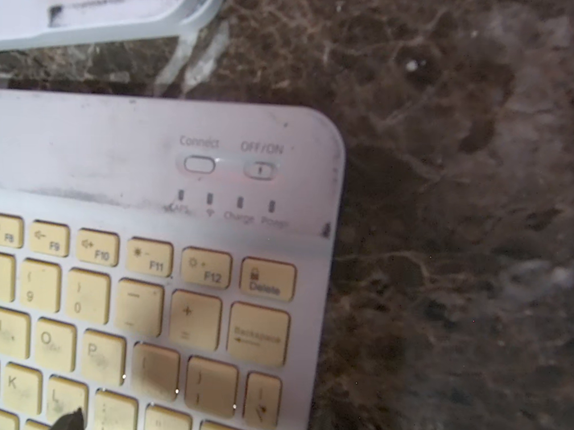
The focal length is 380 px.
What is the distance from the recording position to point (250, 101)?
101 millimetres

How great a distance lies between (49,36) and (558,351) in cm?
14.5

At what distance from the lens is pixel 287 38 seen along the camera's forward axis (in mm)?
99

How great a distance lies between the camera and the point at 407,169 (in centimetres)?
10.2

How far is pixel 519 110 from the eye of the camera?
0.10m

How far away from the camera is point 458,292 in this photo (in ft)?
0.34

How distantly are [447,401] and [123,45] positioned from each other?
0.12 m

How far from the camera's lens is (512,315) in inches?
4.10

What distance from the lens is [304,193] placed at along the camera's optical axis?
91mm

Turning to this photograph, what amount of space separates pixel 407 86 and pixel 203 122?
0.05 metres

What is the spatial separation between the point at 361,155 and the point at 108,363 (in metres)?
0.08

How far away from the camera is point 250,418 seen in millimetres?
95

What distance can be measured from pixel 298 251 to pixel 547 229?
56 mm

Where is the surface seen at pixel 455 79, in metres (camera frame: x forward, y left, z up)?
(0.099, -0.037, 0.029)

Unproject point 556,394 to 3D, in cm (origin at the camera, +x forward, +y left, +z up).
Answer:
(10.6, -6.0, -3.9)

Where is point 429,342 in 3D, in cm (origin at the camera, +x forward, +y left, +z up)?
(10.6, -3.3, -2.9)

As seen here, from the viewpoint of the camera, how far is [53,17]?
87mm

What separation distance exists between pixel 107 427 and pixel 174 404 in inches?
0.85
